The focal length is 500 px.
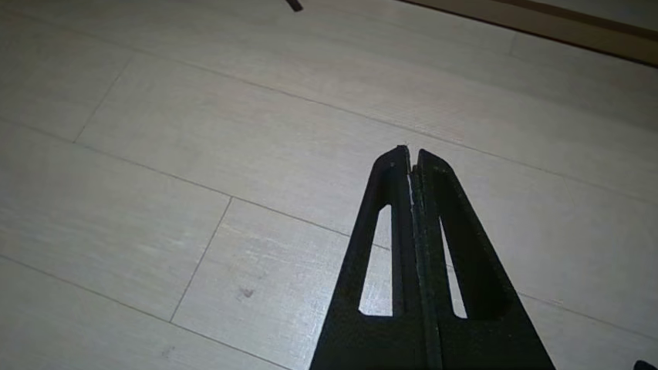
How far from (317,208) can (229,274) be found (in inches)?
6.21

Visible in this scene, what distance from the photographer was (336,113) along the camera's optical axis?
821mm

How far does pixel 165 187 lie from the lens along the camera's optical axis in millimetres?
795

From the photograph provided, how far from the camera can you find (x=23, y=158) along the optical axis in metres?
0.841

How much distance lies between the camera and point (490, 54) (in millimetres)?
844

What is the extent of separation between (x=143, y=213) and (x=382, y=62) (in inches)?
17.92

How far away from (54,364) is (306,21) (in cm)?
66.3

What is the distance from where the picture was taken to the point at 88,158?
0.830m

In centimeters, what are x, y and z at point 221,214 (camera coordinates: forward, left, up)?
(76.7, 16.0, -4.4)

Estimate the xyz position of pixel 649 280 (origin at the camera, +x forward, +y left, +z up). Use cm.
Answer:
(66.6, -44.8, -13.4)

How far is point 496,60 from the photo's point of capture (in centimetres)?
83.7

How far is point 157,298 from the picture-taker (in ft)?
2.372

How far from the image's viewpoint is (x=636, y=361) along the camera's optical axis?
62.9 centimetres

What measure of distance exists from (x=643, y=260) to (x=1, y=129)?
1024 mm

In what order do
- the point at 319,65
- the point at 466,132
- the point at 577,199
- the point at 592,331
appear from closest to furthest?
the point at 592,331
the point at 577,199
the point at 466,132
the point at 319,65

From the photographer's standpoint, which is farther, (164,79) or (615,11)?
(164,79)

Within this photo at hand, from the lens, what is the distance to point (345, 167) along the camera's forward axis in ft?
2.559

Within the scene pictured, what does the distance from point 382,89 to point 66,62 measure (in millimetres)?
557

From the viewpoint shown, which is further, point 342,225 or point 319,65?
point 319,65

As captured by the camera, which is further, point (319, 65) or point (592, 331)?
point (319, 65)

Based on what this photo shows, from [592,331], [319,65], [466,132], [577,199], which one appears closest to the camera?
[592,331]

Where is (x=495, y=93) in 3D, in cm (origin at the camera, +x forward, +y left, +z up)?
(81.2, -27.6, 15.2)
